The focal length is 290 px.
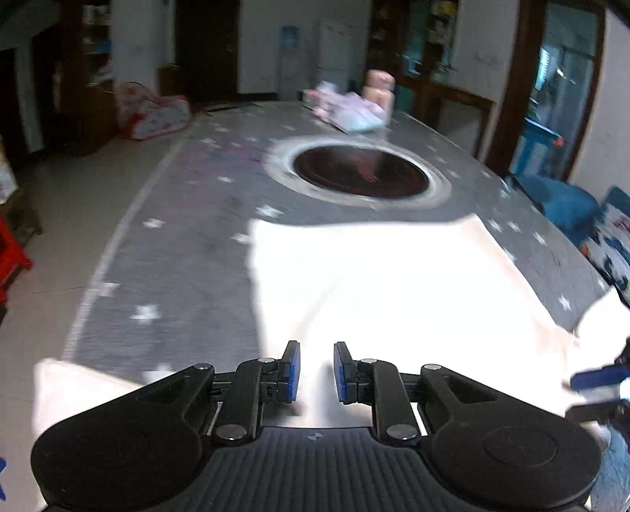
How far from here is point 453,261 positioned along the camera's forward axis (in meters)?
0.288

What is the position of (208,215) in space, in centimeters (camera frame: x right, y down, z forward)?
(-12.9, -7.3, 32.9)

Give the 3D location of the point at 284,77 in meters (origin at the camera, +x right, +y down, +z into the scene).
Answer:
(-0.512, -3.171, 3.869)

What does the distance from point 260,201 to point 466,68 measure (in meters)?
2.967

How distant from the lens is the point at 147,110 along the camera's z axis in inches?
105.91

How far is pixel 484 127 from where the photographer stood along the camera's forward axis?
207.3 centimetres

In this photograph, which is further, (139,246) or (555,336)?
(139,246)

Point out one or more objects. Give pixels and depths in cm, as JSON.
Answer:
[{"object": "round dark recessed burner", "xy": [360, 171], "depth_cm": 46.5}]

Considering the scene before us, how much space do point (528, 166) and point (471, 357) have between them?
3.470 metres

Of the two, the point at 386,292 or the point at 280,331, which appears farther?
the point at 386,292

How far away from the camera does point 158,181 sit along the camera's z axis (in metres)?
0.399

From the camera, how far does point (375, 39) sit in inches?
138.24

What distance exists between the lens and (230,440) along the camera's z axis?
57 millimetres

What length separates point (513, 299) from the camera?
25.3cm

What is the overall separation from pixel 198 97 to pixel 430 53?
3414 mm

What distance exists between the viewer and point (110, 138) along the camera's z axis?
9.050 feet

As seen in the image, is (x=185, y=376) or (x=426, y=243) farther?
(x=426, y=243)

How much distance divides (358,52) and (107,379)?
16.877ft
